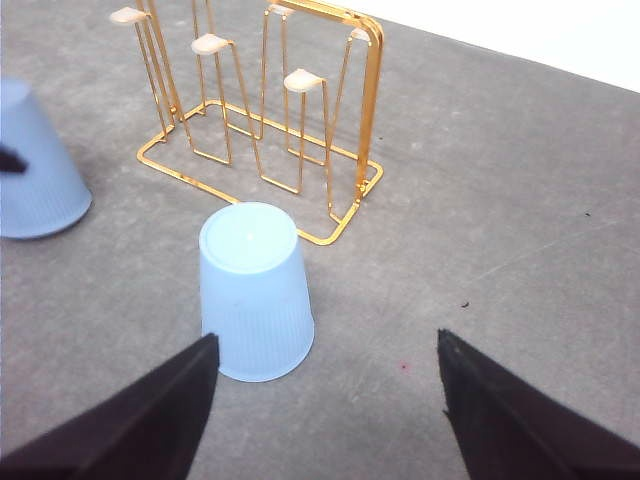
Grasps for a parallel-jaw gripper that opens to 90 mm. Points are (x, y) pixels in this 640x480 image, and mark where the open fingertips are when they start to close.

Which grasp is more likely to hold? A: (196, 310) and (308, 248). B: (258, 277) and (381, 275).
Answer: A

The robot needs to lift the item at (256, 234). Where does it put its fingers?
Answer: [[185, 287], [318, 269]]

